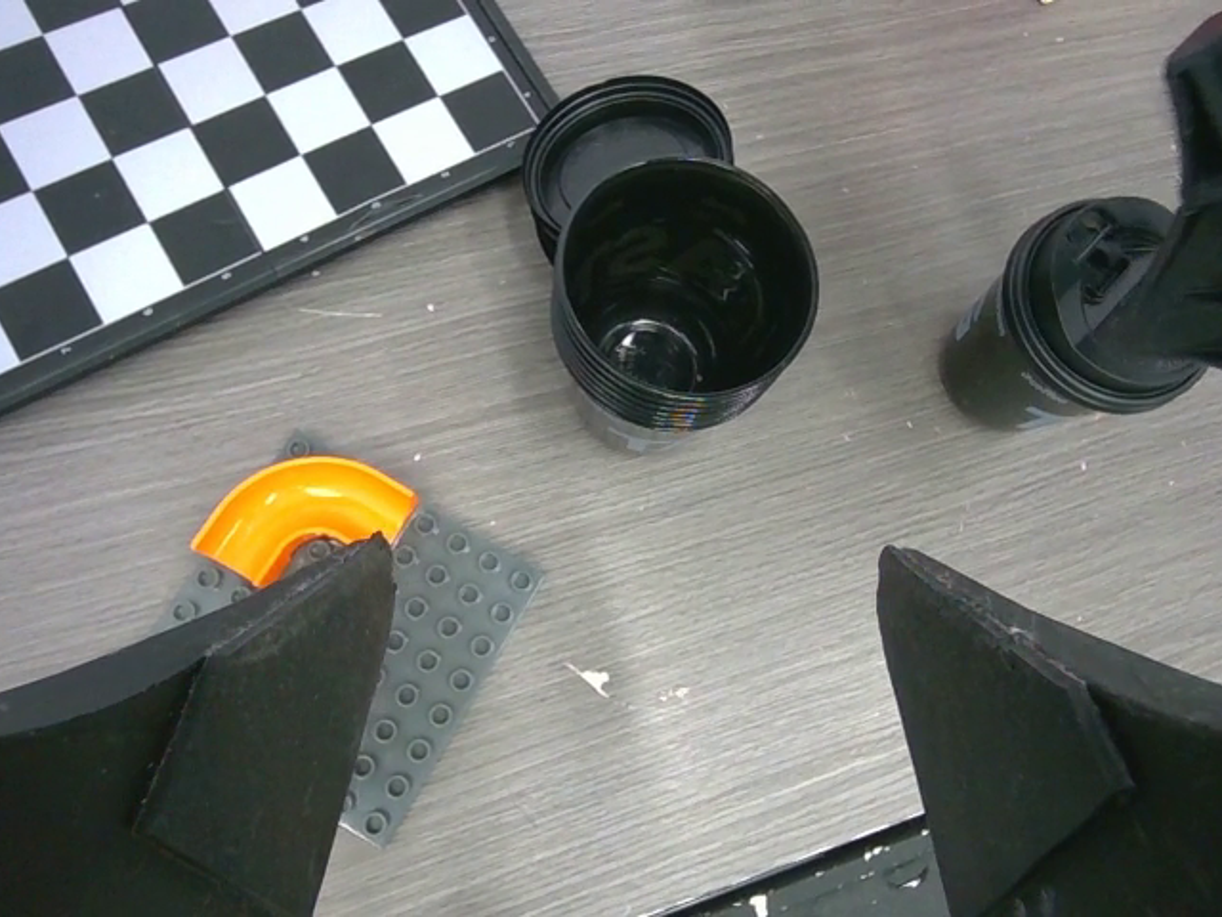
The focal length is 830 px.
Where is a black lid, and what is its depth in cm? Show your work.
Pixel: (632, 119)
Endpoints: (526, 193), (709, 99)
Apparent size = sqrt((709 - 526)**2 + (193 - 99)**2) = 206 px
Actual size ~ 9.1 cm
Distance from the camera = focal length * actual size / apparent size = 830 * 9.1 / 206 = 36.7 cm
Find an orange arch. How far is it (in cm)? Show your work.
Pixel: (317, 497)
Endpoints: (194, 550), (396, 483)
Apparent size = sqrt((396 - 194)**2 + (550 - 483)**2) = 213 px
Actual size ~ 8.3 cm
Distance from the camera = focal length * actual size / apparent size = 830 * 8.3 / 213 = 32.3 cm
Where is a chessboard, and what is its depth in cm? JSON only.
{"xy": [115, 157], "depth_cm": 36.5}
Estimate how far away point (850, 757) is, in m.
0.37
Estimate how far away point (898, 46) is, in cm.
46.5
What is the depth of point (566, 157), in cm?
37.3
